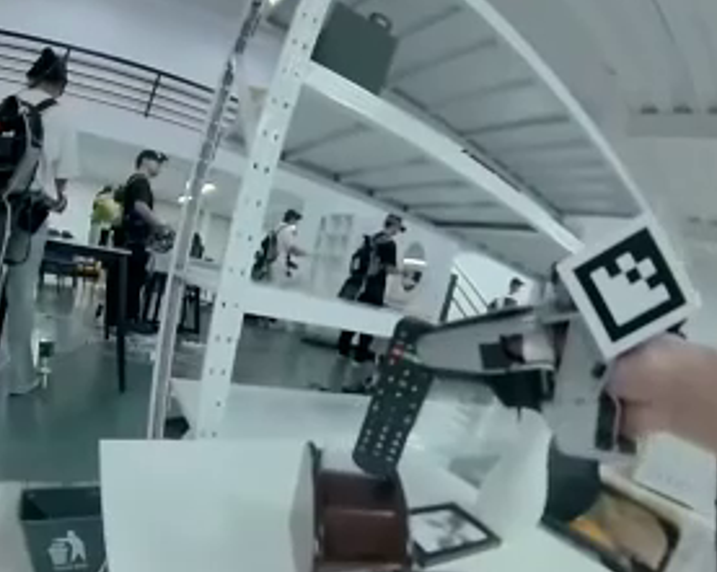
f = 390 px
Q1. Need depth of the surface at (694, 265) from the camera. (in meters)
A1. Around 4.095 meters

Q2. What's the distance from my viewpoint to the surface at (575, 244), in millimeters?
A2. Around 1309 millimeters

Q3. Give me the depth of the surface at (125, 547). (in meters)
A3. Around 0.314 meters

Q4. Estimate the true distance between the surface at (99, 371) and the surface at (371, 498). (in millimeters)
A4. Around 2400 millimeters

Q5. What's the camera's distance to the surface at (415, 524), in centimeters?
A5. Around 46.8 centimeters

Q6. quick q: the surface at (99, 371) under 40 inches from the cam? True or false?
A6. False

